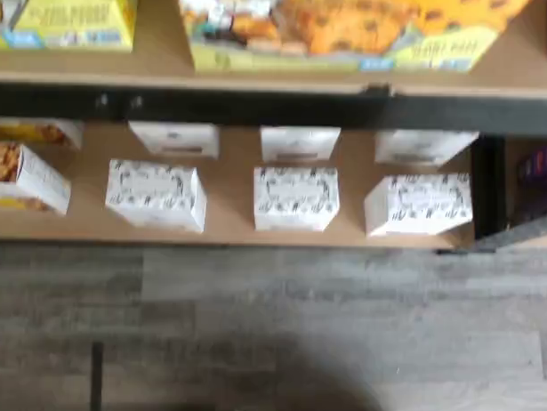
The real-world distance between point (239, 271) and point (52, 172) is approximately 36.5 centimetres.
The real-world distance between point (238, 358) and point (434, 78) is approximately 76.6 centimetres.
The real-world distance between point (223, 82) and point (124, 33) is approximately 5.7 centimetres.
